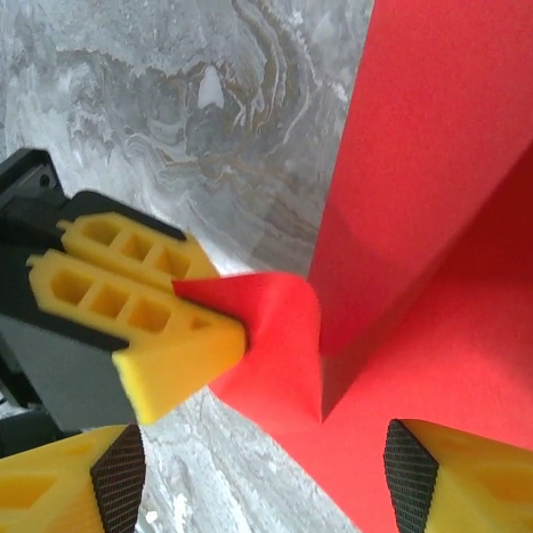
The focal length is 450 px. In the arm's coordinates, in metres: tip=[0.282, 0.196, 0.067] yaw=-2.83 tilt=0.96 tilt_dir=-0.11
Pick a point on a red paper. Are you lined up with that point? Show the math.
Red paper: at (505, 347)
Going straight down, the gripper lands at: (420, 382)
Offset right in the image ≈ 0.023 m
Offset up in the image ≈ 0.015 m
Image right, in the arm's axes = (cos(yaw), sin(yaw)) = (cos(-2.83), sin(-2.83)) = (-0.952, -0.307)
Image up, in the arm's axes = (-sin(yaw), cos(yaw)) = (0.307, -0.952)
Move = offset right × image right + offset up × image up = 0.023 × (-0.952, -0.307) + 0.015 × (0.307, -0.952) = (-0.017, -0.021) m
Target = tip + move = (0.282, 0.196) + (-0.017, -0.021) = (0.265, 0.175) m
Distance to move = √((-0.017)² + (-0.021)²) = 0.027 m
Lined up (within 0.02 m)? 0.027 ≥ 0.02, so no
